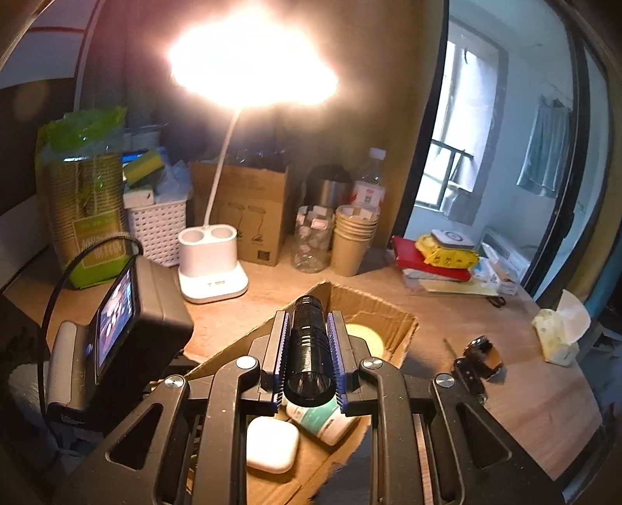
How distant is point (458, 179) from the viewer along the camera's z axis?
1.994 meters

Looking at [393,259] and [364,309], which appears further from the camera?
[393,259]

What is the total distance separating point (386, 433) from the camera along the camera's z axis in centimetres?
4.8

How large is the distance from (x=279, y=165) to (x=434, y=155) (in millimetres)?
2413

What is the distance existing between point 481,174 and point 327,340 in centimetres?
242.8

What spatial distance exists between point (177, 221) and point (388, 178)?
0.393 m

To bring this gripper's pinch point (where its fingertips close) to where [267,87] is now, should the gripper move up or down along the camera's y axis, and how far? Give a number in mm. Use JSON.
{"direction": "up", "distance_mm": 203}

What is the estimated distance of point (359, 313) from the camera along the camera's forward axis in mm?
290

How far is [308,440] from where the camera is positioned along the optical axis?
17.1cm

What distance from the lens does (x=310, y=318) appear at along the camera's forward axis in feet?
0.387

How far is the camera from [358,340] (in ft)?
0.323

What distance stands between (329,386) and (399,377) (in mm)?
28

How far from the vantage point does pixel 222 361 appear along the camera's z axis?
181 millimetres

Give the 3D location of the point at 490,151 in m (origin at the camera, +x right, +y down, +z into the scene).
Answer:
(1.702, -0.957, 1.603)

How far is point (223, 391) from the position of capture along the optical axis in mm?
63

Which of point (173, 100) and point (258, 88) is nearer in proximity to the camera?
point (258, 88)

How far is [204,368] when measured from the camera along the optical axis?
167mm

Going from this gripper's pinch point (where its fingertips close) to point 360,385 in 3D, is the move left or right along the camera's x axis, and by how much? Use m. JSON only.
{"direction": "right", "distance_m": 0.017}

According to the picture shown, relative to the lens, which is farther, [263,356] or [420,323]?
[420,323]

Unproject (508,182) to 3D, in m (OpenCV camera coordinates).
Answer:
(1.965, -0.699, 1.655)

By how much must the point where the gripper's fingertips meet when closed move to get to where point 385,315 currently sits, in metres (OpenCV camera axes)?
(0.092, 0.038, 0.141)

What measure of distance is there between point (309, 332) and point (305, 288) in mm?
280

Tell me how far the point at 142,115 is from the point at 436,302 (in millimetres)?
734

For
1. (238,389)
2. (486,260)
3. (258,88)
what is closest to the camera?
(238,389)

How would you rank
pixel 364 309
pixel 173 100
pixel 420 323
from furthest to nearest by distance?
pixel 173 100 → pixel 420 323 → pixel 364 309

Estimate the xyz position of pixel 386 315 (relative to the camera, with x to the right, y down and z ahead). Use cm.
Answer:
(9.4, 7.4, 27.0)

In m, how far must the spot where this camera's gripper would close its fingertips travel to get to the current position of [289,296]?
0.237
